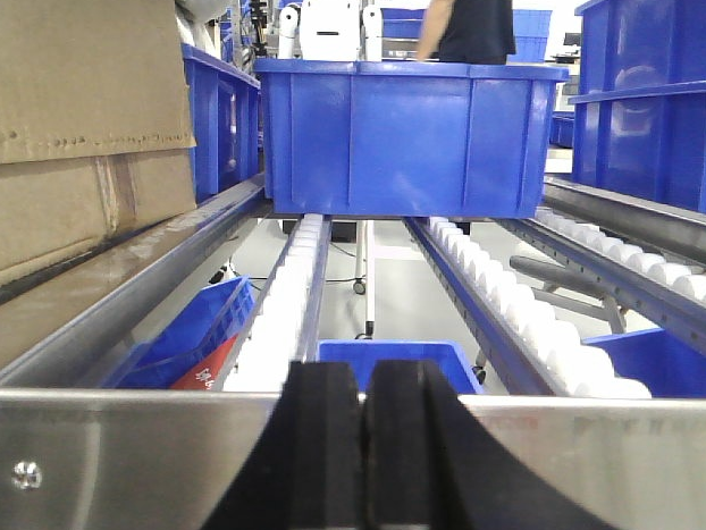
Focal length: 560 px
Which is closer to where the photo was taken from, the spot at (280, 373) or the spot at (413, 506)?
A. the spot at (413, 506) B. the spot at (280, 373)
A
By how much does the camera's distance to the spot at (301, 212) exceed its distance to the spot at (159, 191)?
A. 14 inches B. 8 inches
B
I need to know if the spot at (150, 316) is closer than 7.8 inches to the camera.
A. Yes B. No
B
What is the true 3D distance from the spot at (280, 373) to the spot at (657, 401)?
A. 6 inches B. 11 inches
A
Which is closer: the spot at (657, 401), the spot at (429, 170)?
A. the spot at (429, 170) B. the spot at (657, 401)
B
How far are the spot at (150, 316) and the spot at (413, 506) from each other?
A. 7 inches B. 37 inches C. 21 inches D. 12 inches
D
